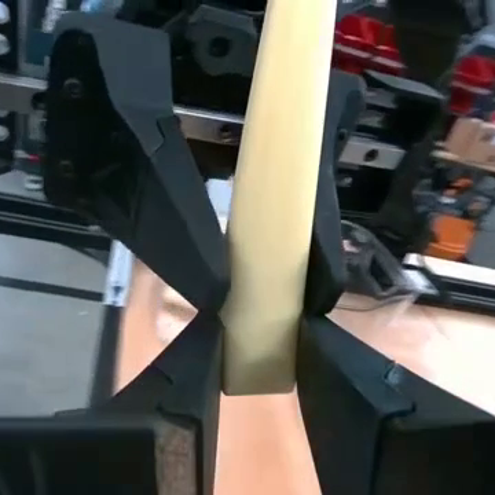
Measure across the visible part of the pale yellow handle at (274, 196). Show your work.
True size ≈ 1.8 cm
Endpoints: (234, 192), (316, 201)
Size in pixels = √((316 - 234)² + (201 - 192)²) = 82 px
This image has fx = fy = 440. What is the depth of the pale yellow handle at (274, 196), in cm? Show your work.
Depth = focal length × true size / size in pixels = 440 × 1.8 / 82 = 9.7 cm
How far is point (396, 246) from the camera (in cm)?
60.7
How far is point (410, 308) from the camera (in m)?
0.609
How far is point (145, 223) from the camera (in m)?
0.109
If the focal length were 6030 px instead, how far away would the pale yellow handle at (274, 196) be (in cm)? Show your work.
Depth = focal length × true size / size in pixels = 6030 × 1.8 / 82 = 132.4 cm
